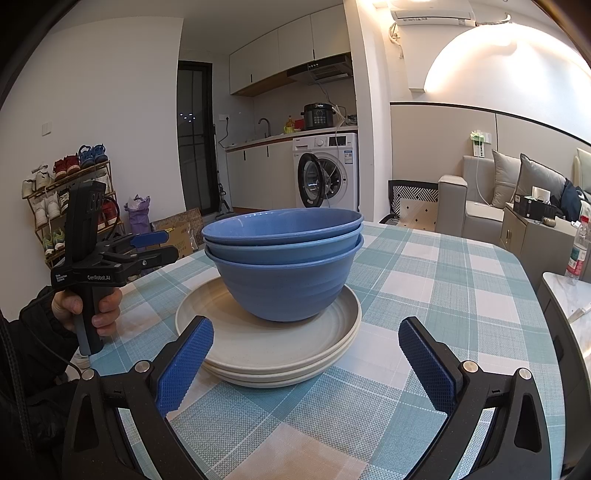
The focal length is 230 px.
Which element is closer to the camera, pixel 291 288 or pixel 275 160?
pixel 291 288

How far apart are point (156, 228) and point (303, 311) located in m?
1.775

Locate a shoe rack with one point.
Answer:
[63, 199]

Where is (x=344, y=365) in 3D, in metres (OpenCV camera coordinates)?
(0.036, 0.107, 0.198)

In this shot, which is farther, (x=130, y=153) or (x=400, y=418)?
(x=130, y=153)

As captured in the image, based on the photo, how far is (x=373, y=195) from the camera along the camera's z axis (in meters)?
1.679

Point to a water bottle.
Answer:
[579,247]

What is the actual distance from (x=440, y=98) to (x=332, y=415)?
232.0 centimetres

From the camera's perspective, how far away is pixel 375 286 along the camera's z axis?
0.325m

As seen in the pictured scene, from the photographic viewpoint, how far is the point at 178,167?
1593mm

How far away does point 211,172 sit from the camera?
2514 mm

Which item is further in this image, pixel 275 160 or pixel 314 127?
pixel 275 160

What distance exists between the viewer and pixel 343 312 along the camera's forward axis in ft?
0.791

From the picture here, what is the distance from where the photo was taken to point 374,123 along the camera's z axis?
146.6 centimetres

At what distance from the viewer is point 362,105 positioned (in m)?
1.408

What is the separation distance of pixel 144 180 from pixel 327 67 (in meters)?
1.946

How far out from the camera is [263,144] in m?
2.184

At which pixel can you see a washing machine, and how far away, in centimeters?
(327,174), 166.0 centimeters

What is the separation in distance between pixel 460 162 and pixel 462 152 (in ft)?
0.327

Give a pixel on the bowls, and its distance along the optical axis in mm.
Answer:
[284, 258], 161 mm

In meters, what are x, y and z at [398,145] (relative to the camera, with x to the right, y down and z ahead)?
(0.874, -1.037, 1.840)
